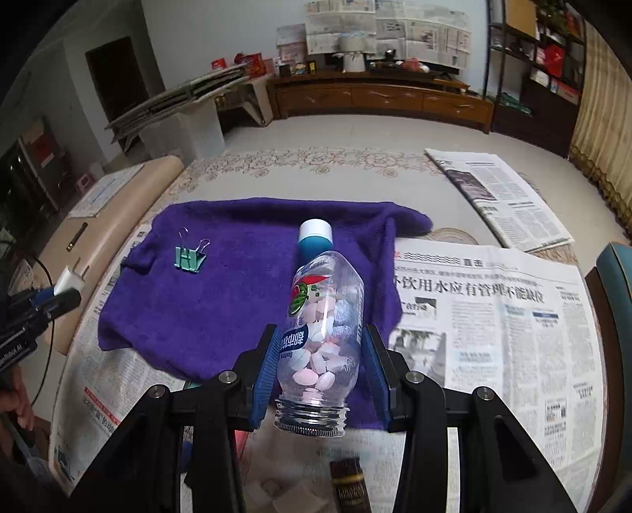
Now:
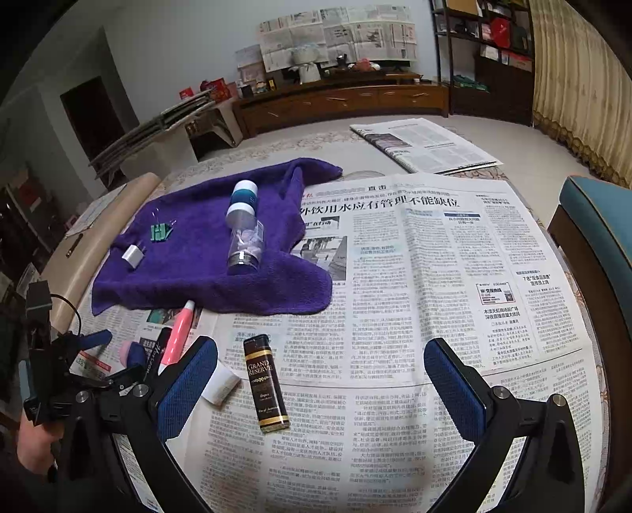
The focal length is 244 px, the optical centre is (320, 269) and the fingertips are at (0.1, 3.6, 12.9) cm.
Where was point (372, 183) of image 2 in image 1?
[468, 254]
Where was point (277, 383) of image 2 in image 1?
[369, 503]
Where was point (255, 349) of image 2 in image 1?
[347, 473]
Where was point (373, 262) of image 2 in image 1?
[471, 374]
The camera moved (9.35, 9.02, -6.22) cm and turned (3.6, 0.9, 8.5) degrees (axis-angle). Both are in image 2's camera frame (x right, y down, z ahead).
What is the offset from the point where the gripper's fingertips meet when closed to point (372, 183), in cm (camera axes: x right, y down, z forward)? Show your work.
Match in image 1: (468, 254)
Lens distortion: too large to triangulate
Estimated depth: about 31.4 cm
Right of the camera: about 7.1 cm
Down from the camera: about -11.8 cm
From the fingertips = (right, down, depth) - fingertips = (7.1, -11.8, 31.4) - (0.1, 3.6, 12.9) = (7.0, -15.4, 18.5) cm
Between the fingers? no
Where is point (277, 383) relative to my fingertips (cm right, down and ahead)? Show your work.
Match in image 1: (369, 503)
Lens distortion: too large to triangulate
Estimated depth: about 16.8 cm
Right of the camera: about -3.2 cm
Down from the camera: about 8.6 cm
From the fingertips = (right, down, depth) - fingertips = (-3.2, 8.6, 16.8) - (0.1, 3.6, 12.9) = (-3.3, 5.0, 3.9) cm
Between the fingers? no
